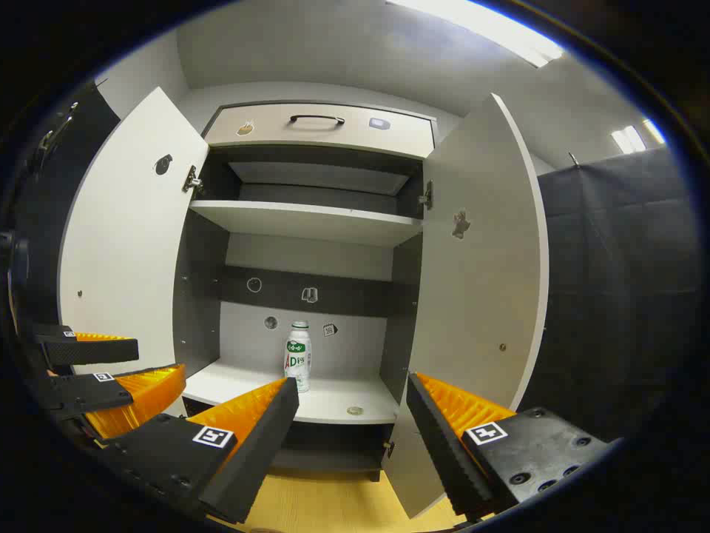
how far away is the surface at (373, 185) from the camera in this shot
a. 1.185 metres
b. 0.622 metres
b
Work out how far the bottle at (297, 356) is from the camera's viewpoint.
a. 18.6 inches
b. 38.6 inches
a
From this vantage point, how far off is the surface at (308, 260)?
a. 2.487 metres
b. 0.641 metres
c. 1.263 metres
b
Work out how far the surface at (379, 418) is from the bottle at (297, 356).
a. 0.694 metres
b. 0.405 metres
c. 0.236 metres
c
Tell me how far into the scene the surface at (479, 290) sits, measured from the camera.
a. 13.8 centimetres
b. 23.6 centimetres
b
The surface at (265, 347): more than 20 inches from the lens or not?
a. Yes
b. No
a
